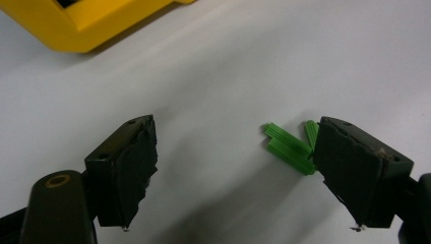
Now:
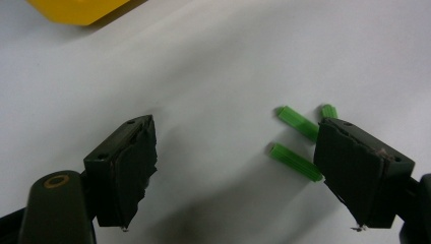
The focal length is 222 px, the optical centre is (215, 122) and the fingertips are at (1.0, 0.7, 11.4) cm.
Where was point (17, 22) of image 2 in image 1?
[20, 51]
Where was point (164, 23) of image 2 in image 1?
[161, 46]
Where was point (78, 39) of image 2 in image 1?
[78, 64]
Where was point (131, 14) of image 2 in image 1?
[130, 39]
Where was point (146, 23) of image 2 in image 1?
[144, 47]
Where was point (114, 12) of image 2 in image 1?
[112, 39]
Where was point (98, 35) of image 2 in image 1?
[97, 59]
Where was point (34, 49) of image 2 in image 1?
[34, 75]
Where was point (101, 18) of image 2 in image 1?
[99, 45]
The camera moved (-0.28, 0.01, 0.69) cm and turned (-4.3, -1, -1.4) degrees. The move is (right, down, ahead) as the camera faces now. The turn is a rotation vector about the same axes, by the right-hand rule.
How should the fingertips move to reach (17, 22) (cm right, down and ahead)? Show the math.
Match in image 1: (20, 51)
Lens distortion: small
With the camera's turn undone = (20, 51) rotated by (4.3, 1, 1.4) degrees = (23, 29)
Disparity in y = 29 − 22 = 7 px, too small to triangulate
Estimated depth ≈ 12.2 cm
Right of the camera = (x − centre x) × depth ÷ focal length = (17 − 215) × 12.2 ÷ 222 = -10.9 cm
Down from the camera = (y − centre y) × depth ÷ focal length = (22 − 122) × 12.2 ÷ 222 = -5.5 cm
From the fingertips = (right, down, depth) − fingertips = (-10.9, -5.5, 12.2) − (1.0, 0.7, 11.4) = (-11.9, -6.2, 0.8) cm
Between the fingers? no
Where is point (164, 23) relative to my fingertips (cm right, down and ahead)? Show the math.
Match in image 1: (161, 46)
Lens distortion: small
With the camera's turn undone = (161, 46) rotated by (4.3, 1, 1.4) degrees = (166, 26)
Disparity in y = 26 − 23 = 3 px, too small to triangulate
Estimated depth ≈ 12.0 cm
Right of the camera = (x − centre x) × depth ÷ focal length = (164 − 215) × 12.0 ÷ 222 = -2.8 cm
Down from the camera = (y − centre y) × depth ÷ focal length = (23 − 122) × 12.0 ÷ 222 = -5.4 cm
From the fingertips = (right, down, depth) − fingertips = (-2.8, -5.4, 12.0) − (1.0, 0.7, 11.4) = (-3.8, -6.1, 0.6) cm
Between the fingers? no
